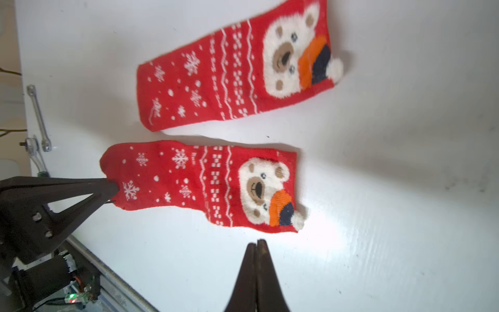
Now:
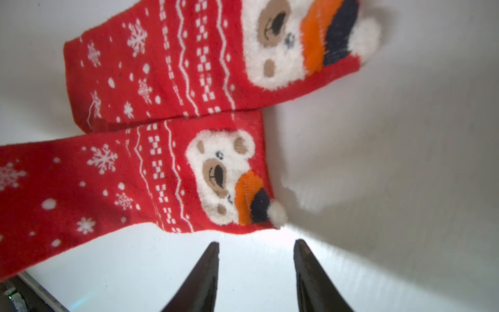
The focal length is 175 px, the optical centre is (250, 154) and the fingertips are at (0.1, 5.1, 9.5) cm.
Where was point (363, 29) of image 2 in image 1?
[333, 64]
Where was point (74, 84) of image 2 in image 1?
[142, 93]
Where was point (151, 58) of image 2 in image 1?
[201, 77]
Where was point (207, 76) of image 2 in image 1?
[239, 89]
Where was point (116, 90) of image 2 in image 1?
[174, 97]
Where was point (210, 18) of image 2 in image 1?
[243, 53]
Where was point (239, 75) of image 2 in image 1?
[260, 88]
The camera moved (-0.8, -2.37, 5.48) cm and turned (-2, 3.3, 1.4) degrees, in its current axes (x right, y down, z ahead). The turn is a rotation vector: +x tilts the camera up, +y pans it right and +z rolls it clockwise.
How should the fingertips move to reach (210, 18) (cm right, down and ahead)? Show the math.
Match in image 1: (243, 53)
Lens distortion: small, but non-square pixels can throw off triangulation
Depth ~ 9.6 cm
Right of the camera ~ -2.3 cm
Down from the camera ~ -7.0 cm
From the fingertips = (right, down, depth) - fingertips = (-2.3, -7.0, 9.6) - (0.1, 5.1, 9.5) = (-2.4, -12.1, 0.1) cm
Would closing now pinch that exact spot? no
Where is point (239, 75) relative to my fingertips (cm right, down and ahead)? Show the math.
Match in image 1: (260, 88)
Lens distortion: small
With the camera's turn undone = (260, 88) rotated by (2, -3.3, -1.4) degrees = (248, 81)
Disparity in x = 248 - 239 = 9 px, too small to triangulate
Depth ~ 9.6 cm
Right of the camera ~ -0.6 cm
Down from the camera ~ -4.1 cm
From the fingertips = (right, down, depth) - fingertips = (-0.6, -4.1, 9.6) - (0.1, 5.1, 9.5) = (-0.7, -9.2, 0.1) cm
Would closing now pinch that exact spot? no
